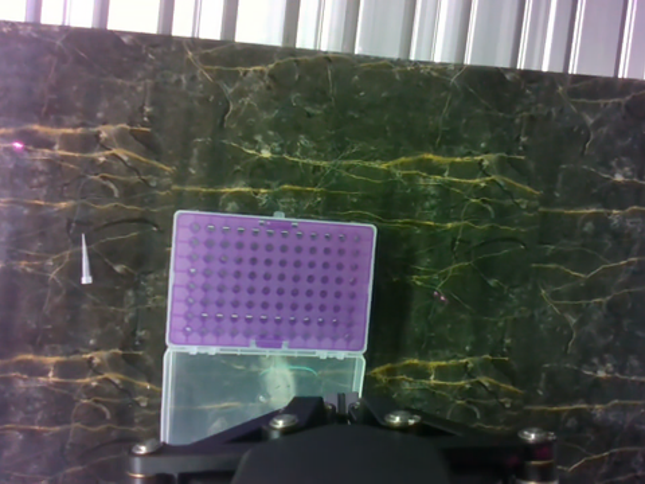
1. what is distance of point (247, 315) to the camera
37.0 cm
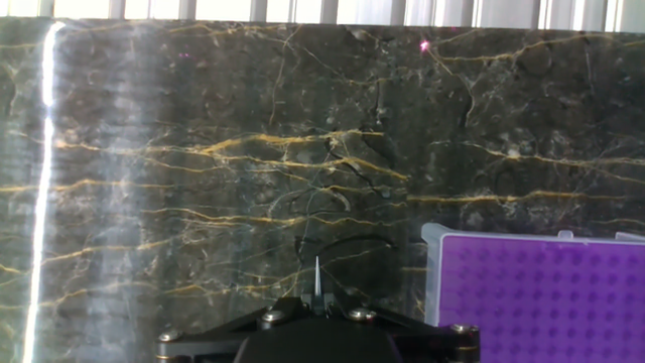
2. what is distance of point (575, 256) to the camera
21.8 cm
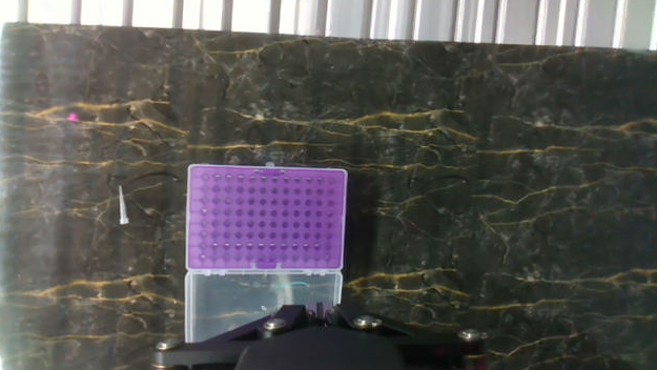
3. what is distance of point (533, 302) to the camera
45.4 cm
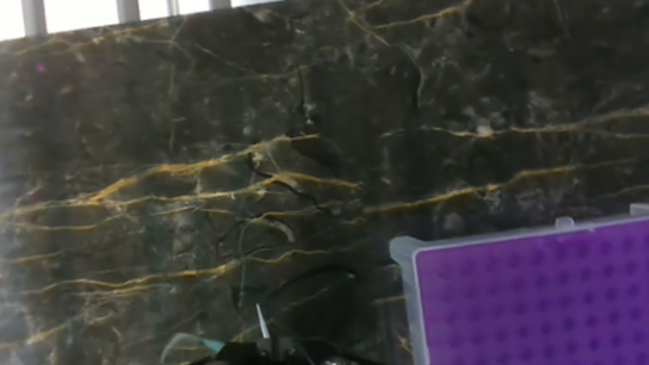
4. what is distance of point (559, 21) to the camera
29.0 cm
